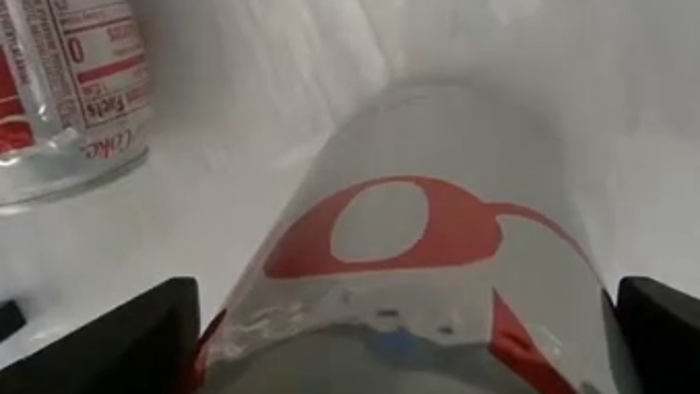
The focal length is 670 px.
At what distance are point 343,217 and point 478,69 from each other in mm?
86

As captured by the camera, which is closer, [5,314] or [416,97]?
[416,97]

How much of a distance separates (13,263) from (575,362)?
22.7 centimetres

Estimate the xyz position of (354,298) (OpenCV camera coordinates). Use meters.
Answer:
(0.000, 0.011, 0.076)

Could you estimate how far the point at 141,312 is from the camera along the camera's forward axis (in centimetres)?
8.9

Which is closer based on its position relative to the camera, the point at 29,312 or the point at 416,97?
the point at 416,97

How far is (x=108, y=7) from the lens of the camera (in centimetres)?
14.0

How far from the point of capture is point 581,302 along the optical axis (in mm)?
87

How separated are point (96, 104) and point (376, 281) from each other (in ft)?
0.30

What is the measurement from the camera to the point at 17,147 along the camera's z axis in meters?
0.14

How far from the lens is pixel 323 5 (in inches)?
6.78

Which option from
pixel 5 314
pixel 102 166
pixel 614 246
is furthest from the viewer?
pixel 5 314

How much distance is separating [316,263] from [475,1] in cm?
10.0

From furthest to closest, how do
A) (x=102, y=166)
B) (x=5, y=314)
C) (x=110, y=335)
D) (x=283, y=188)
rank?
(x=5, y=314)
(x=283, y=188)
(x=102, y=166)
(x=110, y=335)

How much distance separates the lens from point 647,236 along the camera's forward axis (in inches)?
6.63

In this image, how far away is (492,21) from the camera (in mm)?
161

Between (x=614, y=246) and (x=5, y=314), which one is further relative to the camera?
(x=5, y=314)

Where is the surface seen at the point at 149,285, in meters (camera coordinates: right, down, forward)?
(-0.069, 0.030, 0.227)

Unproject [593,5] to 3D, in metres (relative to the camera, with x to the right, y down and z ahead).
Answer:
(0.056, -0.044, 0.153)

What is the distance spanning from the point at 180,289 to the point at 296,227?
20 mm

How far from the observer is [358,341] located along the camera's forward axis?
7.0 cm

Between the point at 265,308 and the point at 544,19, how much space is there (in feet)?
0.36

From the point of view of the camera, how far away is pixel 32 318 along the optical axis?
253mm
